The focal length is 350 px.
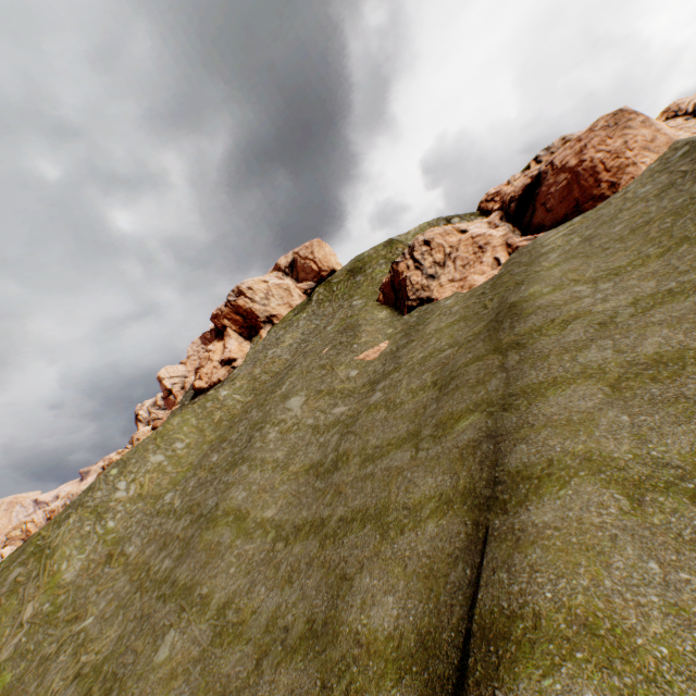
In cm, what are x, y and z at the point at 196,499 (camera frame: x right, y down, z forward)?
(-952, 952, 2184)

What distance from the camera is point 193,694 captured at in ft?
31.6

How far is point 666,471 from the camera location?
5777mm

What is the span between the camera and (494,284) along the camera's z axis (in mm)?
21062

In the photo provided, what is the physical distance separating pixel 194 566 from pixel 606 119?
34.5 meters

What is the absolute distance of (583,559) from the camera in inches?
201

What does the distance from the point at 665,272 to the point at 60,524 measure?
36.9 m

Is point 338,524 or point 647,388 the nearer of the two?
point 647,388

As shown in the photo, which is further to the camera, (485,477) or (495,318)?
(495,318)

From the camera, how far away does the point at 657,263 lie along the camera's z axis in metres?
11.5

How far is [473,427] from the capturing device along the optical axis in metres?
10.3

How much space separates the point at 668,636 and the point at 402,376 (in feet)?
48.2

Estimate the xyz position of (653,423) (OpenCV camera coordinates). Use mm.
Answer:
(5848, 1449, 6672)

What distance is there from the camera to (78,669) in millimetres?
14672

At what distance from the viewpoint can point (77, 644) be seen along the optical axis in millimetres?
16156

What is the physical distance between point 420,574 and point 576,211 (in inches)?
936

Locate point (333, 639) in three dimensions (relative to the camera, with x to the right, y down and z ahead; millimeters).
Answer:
(-330, 6565, 7824)

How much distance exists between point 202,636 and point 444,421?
1069 cm

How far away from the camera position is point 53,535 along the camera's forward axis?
24.2 meters

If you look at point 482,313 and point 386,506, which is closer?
point 386,506

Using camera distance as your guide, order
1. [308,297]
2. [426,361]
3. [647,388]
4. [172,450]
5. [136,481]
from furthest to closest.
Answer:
[308,297]
[172,450]
[136,481]
[426,361]
[647,388]

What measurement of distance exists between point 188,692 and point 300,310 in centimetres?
4993

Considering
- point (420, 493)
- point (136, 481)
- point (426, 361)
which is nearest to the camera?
point (420, 493)
